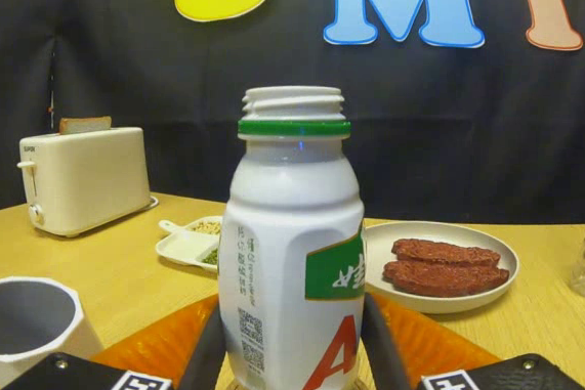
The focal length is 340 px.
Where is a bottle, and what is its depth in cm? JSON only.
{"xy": [292, 268], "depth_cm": 9.2}
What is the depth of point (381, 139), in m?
0.617
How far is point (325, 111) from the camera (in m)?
0.098
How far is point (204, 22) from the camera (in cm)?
66.9
